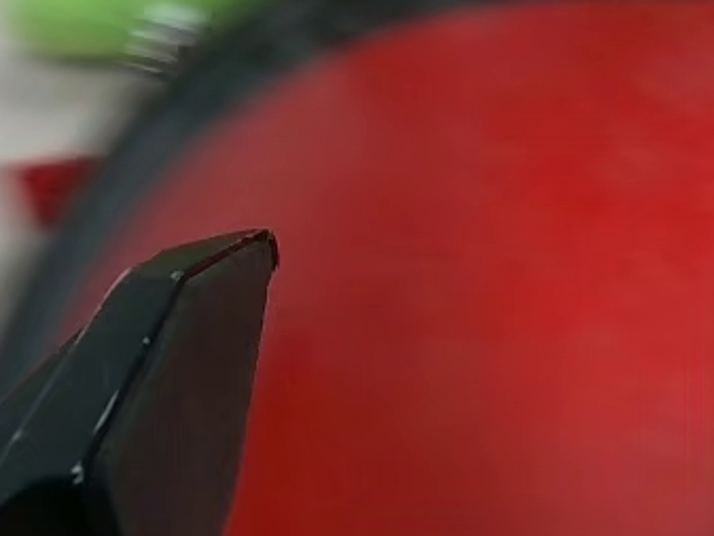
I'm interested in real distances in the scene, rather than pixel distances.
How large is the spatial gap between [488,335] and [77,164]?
9.0 cm

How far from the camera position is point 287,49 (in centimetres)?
15.2

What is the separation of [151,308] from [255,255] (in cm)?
1.8

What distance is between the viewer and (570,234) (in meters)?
0.112

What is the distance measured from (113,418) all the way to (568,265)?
0.064m

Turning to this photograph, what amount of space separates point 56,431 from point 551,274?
65 millimetres

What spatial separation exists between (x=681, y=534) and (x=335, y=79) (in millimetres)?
93

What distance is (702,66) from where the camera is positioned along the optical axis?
0.125m

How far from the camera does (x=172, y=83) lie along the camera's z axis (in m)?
0.155

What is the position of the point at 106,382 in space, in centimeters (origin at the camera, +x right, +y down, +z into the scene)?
(-1.9, 0.9, 6.9)

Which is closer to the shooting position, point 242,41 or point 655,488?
point 655,488

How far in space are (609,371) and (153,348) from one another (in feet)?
0.181

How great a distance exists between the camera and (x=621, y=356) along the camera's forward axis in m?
0.101

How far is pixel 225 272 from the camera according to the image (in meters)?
0.087

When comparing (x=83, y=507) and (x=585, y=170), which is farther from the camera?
(x=585, y=170)

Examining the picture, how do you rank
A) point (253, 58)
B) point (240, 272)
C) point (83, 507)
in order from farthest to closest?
point (253, 58) → point (240, 272) → point (83, 507)

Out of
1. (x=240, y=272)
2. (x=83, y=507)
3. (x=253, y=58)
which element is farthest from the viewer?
(x=253, y=58)

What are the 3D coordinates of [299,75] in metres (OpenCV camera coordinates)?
(-0.010, -0.034, 0.149)

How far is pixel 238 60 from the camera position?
0.502ft

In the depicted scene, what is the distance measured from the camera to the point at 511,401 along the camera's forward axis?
0.097m

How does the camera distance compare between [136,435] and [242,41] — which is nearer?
[136,435]

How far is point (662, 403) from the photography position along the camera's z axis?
0.098 metres

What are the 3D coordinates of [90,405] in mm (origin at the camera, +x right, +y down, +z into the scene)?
(-20, 10, 67)
